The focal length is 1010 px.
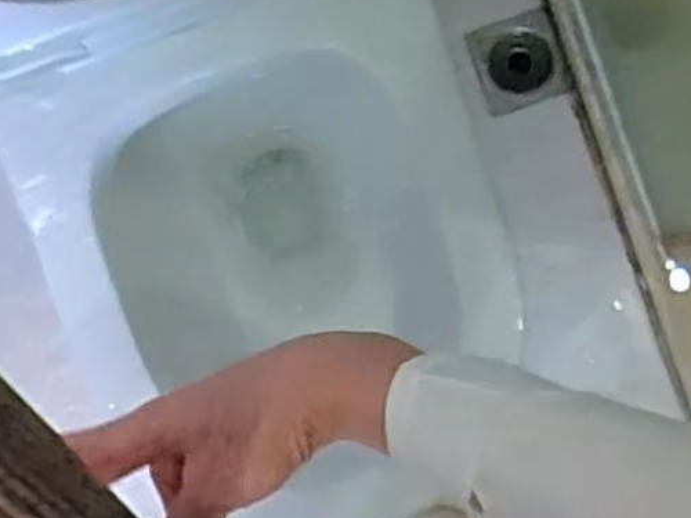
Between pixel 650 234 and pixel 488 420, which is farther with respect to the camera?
pixel 650 234

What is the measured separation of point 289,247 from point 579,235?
30.8 cm

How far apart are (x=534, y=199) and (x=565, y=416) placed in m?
0.757

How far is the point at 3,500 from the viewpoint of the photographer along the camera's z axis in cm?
24.6

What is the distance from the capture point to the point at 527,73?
1090 millimetres

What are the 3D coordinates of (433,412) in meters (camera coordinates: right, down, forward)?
(0.030, 0.053, 0.346)

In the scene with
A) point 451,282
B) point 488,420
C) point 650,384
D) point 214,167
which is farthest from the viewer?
point 650,384

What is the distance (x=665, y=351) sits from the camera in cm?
104.3

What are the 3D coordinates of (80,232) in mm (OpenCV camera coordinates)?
(-195, -19, 750)

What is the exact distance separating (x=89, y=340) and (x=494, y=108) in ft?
1.732

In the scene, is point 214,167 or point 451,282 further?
point 214,167

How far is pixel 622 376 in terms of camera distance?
1004 mm

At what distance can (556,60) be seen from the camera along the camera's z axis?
1070 millimetres

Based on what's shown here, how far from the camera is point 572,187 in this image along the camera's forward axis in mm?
1067

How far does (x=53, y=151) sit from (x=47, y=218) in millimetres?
50

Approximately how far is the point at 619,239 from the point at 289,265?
0.354 metres

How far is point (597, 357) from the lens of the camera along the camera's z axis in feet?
3.340

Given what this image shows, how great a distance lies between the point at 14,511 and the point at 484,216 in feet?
1.733

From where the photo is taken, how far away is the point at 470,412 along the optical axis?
13.32 inches

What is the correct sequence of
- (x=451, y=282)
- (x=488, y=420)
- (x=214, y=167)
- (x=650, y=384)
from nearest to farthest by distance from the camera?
(x=488, y=420) < (x=451, y=282) < (x=214, y=167) < (x=650, y=384)

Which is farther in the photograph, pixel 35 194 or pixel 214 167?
pixel 214 167

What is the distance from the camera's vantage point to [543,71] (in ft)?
3.545

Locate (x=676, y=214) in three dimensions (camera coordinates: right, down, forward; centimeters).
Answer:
(37.2, -5.0, 112.6)
